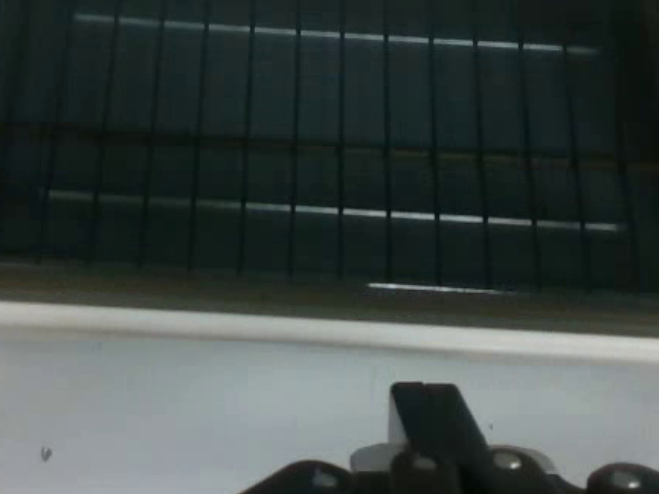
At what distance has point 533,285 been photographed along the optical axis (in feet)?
1.522

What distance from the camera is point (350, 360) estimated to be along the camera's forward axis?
0.463 meters

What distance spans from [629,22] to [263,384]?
0.291 metres

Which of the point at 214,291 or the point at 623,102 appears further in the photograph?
the point at 623,102

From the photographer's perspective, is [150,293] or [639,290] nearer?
[150,293]

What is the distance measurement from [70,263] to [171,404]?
0.084 m

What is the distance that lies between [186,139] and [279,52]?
7.3 centimetres

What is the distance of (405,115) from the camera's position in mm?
495

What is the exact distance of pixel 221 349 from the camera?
458 millimetres

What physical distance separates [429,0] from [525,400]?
0.744 ft

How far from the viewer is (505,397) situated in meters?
0.464

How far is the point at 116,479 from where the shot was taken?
42.8cm

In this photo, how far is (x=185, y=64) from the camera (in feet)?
1.617

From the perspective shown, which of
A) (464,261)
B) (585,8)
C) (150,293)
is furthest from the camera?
(585,8)

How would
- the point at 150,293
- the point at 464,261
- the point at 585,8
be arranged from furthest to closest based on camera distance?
the point at 585,8, the point at 464,261, the point at 150,293

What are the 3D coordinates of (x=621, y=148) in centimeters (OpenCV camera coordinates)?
(15.4, -5.2, 50.2)

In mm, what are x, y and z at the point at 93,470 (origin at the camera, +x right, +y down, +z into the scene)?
(-111, 106, 429)

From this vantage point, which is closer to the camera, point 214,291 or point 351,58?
point 214,291

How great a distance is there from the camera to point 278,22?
20.10 inches

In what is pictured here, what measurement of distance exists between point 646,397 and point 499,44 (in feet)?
0.666

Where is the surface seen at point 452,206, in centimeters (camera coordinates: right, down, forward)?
(6.3, -2.1, 47.7)

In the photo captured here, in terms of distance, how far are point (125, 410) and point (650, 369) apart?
26.4 cm

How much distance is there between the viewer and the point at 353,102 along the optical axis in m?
0.495
